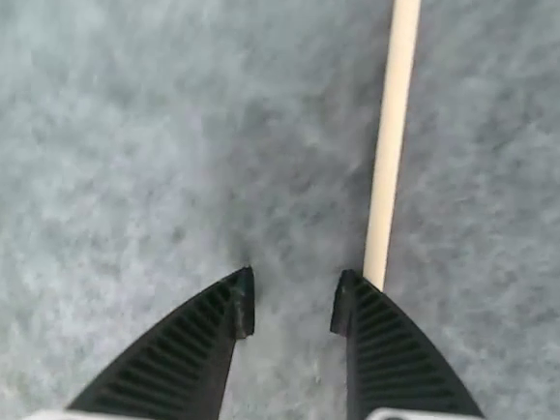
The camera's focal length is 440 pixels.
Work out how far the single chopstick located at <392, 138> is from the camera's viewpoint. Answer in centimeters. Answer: ~12.6 cm
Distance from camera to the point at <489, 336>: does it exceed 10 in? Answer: no
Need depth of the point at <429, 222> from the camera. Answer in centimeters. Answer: ~13.3 cm
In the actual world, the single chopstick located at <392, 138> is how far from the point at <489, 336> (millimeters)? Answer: ~70 mm
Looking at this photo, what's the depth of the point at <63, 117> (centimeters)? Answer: ~14.9 cm
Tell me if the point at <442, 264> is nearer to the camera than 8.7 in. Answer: yes
